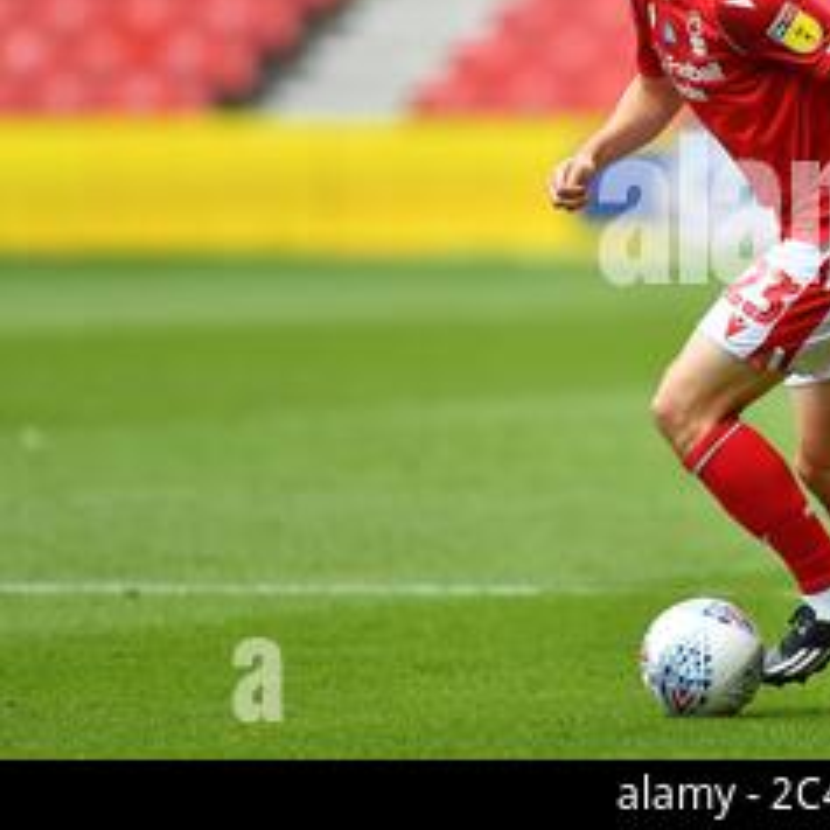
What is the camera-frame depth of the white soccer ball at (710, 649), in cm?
1571.9
